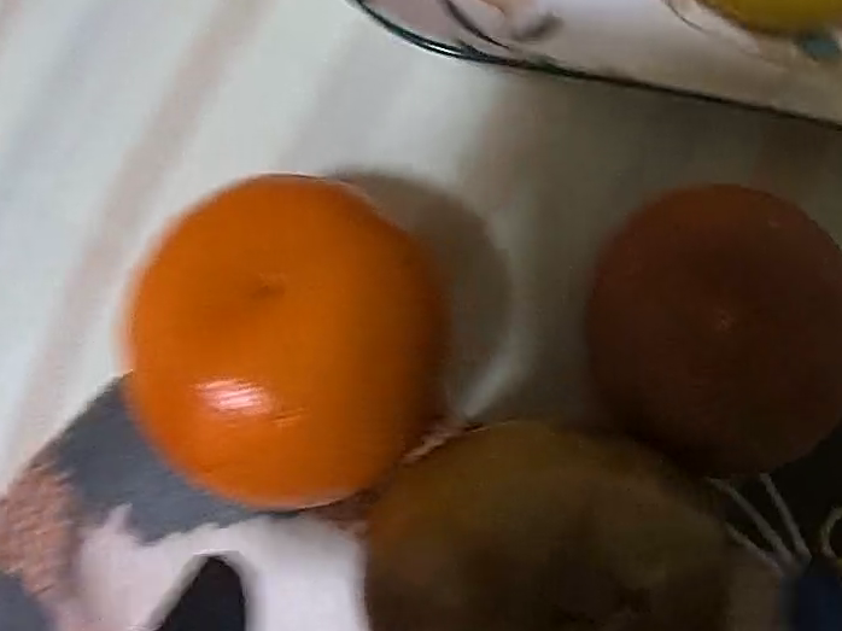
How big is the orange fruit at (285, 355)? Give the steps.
Real span ≈ 5.9 cm
Edge pixels: (285, 175), (285, 509)
Span in pixels = 509 - 175 = 334 px
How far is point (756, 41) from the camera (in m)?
0.162
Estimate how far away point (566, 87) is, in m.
0.170
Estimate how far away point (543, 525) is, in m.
0.107
